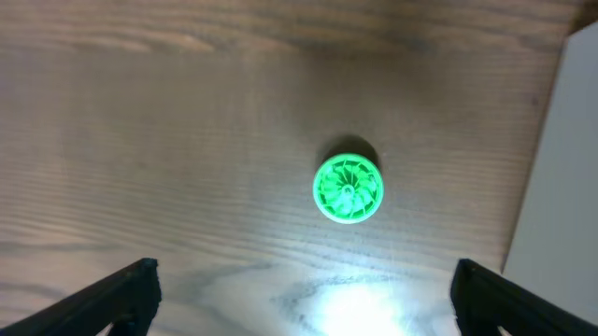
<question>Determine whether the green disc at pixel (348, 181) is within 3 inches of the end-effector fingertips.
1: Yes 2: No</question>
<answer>2</answer>
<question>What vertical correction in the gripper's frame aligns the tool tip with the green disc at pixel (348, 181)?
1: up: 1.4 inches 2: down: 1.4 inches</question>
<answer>2</answer>
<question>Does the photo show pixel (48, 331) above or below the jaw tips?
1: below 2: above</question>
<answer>1</answer>
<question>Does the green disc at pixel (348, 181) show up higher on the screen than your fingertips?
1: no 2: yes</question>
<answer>2</answer>
